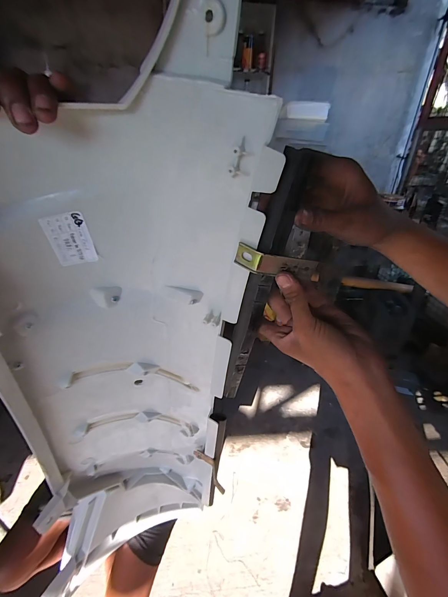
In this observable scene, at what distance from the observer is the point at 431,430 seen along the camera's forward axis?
155.1 centimetres

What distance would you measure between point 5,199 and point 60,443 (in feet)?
1.310

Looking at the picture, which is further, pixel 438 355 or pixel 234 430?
pixel 438 355

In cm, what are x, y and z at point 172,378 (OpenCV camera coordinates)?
(-8.3, 12.9, 45.5)

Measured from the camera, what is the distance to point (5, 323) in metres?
0.315

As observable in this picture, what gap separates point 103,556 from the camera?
66.9 centimetres

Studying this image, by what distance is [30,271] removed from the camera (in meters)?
0.300

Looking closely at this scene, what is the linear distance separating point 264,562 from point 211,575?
19.8 centimetres

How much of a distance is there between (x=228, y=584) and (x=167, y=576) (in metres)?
0.224

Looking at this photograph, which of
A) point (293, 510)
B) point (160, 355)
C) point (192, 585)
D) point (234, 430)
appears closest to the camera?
point (160, 355)

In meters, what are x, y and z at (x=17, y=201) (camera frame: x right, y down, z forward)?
(-0.187, -0.087, 0.255)

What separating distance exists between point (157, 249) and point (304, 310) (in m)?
0.174

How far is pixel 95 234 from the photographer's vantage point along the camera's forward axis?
301 mm

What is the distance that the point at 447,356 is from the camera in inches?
70.73

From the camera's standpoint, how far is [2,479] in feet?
4.193

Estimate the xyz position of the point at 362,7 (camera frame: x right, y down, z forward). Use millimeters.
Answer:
(916, -1930, 1873)

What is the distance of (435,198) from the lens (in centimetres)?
185.2

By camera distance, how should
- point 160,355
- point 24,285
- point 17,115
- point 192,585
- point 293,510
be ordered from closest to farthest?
point 17,115 < point 24,285 < point 160,355 < point 192,585 < point 293,510

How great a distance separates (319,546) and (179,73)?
1499mm

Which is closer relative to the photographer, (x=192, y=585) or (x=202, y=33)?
(x=202, y=33)

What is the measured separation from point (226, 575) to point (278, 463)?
0.469 meters

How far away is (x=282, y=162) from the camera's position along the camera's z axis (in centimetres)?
22.2

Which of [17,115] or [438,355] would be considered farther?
[438,355]
